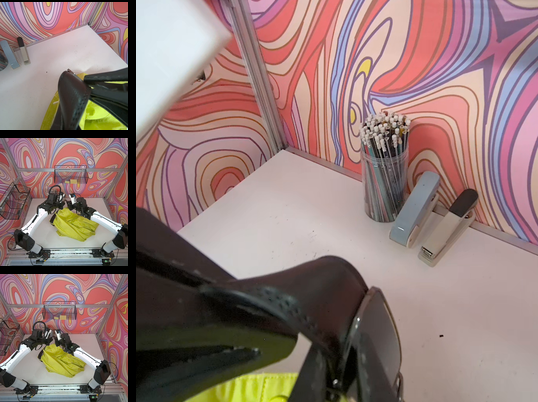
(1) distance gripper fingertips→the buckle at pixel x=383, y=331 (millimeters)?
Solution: 30 mm
